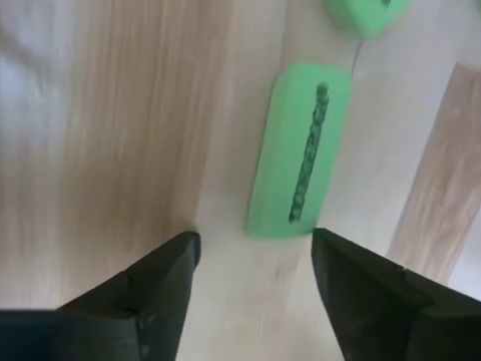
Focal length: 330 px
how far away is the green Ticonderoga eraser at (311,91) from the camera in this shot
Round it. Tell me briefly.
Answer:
The camera is 9 cm from the green Ticonderoga eraser at (311,91).
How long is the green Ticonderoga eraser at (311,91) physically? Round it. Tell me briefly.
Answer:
Looks like 5 cm.
